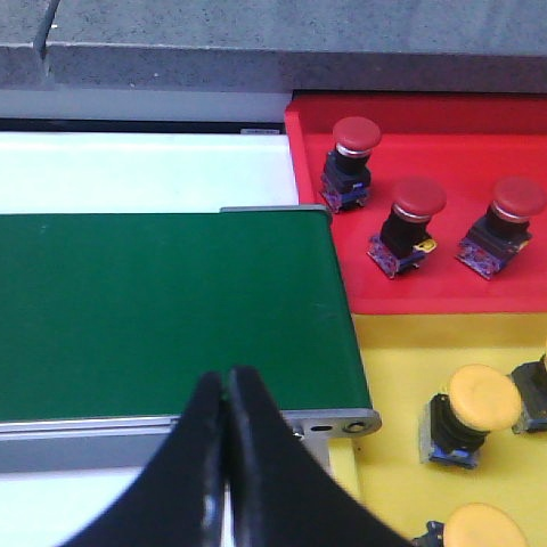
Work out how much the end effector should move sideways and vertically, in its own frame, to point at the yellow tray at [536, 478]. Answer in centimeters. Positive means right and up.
(18.7, -17.6)
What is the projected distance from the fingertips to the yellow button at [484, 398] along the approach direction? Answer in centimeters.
15.7
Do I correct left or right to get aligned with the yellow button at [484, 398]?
right
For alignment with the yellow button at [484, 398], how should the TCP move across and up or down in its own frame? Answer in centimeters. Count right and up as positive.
(13.3, -10.2)
